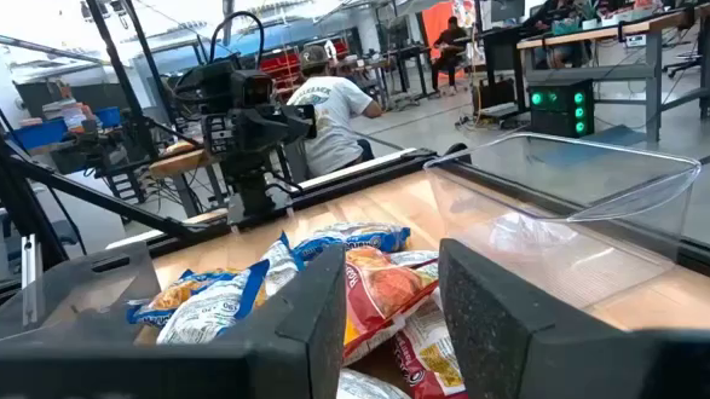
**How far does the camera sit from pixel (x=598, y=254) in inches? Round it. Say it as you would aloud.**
Twelve inches.

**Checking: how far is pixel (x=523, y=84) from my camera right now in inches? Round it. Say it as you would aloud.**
One hundred forty-eight inches.

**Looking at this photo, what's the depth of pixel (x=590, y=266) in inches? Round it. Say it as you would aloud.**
Thirteen inches.

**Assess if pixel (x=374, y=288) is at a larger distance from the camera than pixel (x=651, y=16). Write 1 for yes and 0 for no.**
0

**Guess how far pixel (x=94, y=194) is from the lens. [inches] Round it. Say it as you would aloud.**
Twenty-six inches.

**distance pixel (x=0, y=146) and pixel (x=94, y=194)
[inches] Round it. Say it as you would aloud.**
Six inches.

